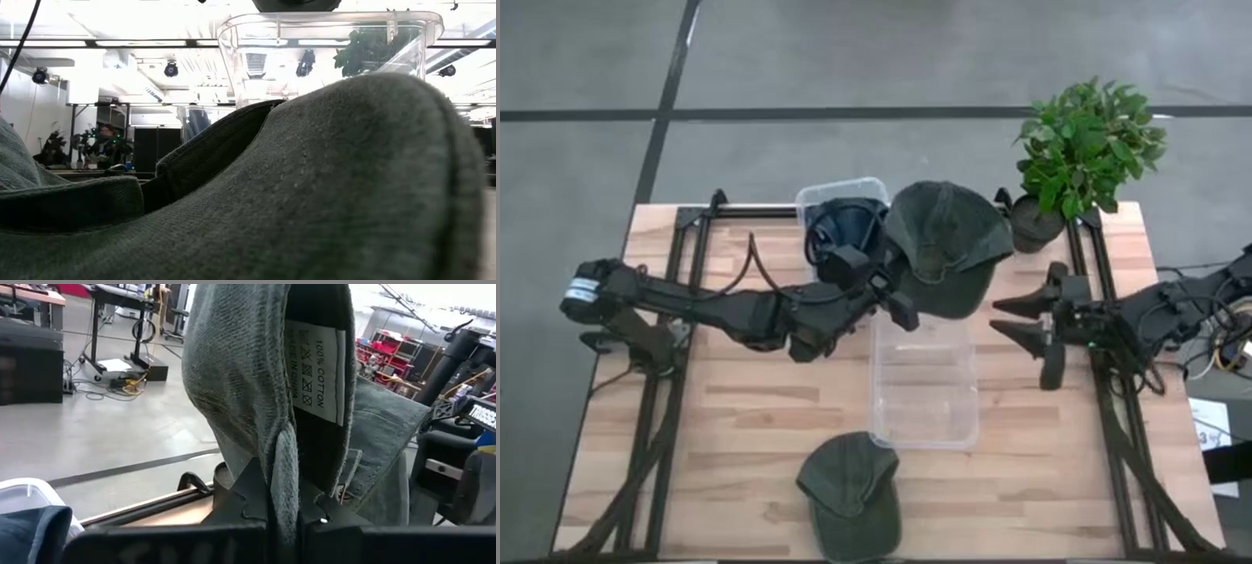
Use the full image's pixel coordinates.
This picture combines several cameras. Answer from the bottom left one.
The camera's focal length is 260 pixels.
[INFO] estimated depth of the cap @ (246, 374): 0.1 meters
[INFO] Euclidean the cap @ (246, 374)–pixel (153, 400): 3.2 meters
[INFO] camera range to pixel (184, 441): 2.5 meters
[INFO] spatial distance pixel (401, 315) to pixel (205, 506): 5.3 meters
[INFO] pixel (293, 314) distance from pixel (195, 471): 2.2 meters
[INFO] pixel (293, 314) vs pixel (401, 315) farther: pixel (401, 315)
